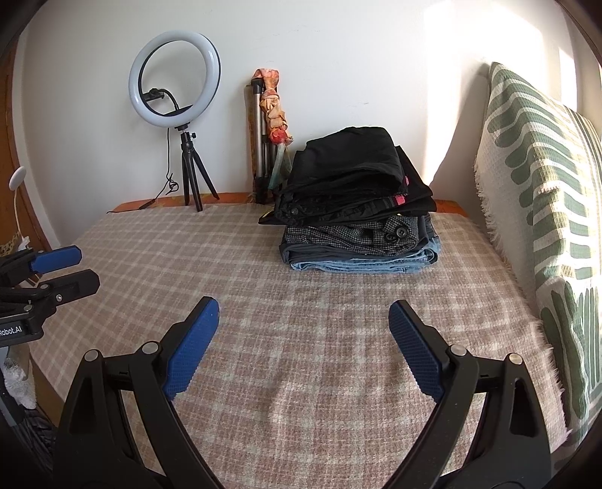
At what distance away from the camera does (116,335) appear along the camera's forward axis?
10.03 inches

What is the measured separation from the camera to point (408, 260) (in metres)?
0.336

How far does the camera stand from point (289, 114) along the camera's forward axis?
19.57 inches

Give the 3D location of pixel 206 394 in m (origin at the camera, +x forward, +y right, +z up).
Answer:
(0.207, -0.112, -0.179)

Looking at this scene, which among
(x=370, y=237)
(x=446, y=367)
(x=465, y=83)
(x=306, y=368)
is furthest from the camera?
(x=465, y=83)

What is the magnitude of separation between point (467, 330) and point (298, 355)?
236 mm

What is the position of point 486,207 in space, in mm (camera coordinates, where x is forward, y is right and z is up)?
(399, 418, 76)

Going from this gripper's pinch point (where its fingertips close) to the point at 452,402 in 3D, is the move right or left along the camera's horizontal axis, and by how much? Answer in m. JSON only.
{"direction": "right", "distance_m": 0.041}

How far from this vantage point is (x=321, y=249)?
343 mm

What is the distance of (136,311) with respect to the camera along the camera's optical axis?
298 mm

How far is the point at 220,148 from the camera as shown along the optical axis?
0.569 metres

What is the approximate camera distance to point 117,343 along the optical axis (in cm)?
24.4

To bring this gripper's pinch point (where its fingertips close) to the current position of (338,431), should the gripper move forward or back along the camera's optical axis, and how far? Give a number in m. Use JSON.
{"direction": "forward", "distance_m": 0.045}

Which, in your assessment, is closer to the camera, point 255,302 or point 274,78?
point 255,302

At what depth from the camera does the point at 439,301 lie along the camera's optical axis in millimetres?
297

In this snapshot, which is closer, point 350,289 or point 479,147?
point 350,289

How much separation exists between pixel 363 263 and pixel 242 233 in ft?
0.835

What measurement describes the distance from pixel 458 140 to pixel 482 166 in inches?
4.14

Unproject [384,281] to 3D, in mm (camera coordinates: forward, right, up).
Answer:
(342, 128, -64)

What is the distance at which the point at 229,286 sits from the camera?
1.140 ft

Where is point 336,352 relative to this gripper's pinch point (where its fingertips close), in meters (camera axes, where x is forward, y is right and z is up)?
(0.125, 0.040, -0.099)

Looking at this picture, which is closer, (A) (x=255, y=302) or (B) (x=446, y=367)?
(B) (x=446, y=367)

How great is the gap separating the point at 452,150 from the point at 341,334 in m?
0.535

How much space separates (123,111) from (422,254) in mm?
876

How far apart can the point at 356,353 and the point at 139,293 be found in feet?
1.209

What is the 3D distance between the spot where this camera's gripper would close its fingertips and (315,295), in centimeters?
20.5

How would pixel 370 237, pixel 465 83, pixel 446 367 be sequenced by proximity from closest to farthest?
pixel 446 367, pixel 370 237, pixel 465 83
